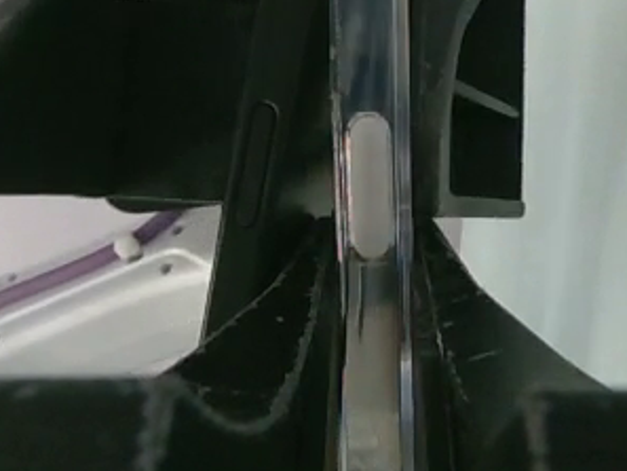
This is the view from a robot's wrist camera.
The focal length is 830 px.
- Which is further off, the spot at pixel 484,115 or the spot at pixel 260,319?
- the spot at pixel 484,115
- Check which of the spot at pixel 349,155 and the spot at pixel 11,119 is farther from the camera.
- the spot at pixel 11,119
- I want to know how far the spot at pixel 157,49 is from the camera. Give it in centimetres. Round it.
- approximately 20 centimetres
